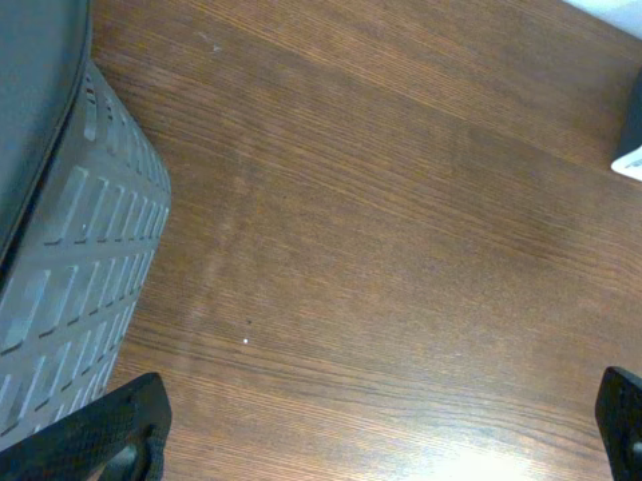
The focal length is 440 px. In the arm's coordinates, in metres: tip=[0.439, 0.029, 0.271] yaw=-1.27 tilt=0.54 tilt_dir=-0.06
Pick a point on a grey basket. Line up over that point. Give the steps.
Grey basket: pixel (42, 356)
Going straight down, the gripper lands at: (316, 295)
Gap right in the image ≈ -0.113 m
Gap up in the image ≈ -0.008 m
Image right, in the arm's axes = (cos(yaw), sin(yaw)) = (cos(-1.27), sin(-1.27)) = (0.296, -0.955)
Image up, in the arm's axes = (-sin(yaw), cos(yaw)) = (0.955, 0.296)
Move = gap right × image right + gap up × image up = -0.113 × (0.296, -0.955) + (-0.008) × (0.955, 0.296) = (-0.041, 0.106) m
New position = tip + move = (0.439, 0.029) + (-0.041, 0.106) = (0.398, 0.135) m
Distance to move = √((-0.041)² + 0.106²) = 0.114 m
Lined up before moving (within 0.02 m)? 0.114 ≥ 0.02, so no
